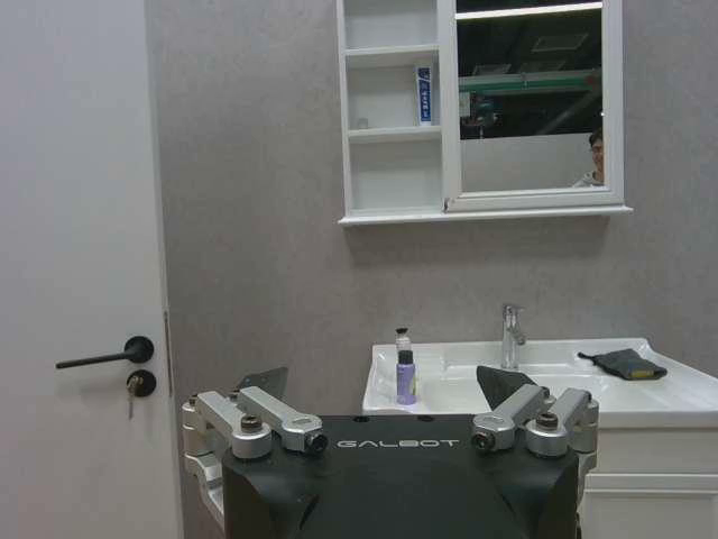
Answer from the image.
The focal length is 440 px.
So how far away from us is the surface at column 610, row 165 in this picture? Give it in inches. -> Approx. 46.5 inches
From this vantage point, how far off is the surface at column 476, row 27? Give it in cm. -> Approx. 119.7 centimeters
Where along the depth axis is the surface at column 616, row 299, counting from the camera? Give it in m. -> Approx. 1.313 meters
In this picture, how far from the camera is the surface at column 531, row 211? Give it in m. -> Approx. 1.200 meters
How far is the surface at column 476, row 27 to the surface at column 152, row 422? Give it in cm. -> Approx. 124.4 centimeters
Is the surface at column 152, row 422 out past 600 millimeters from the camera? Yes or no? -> Yes
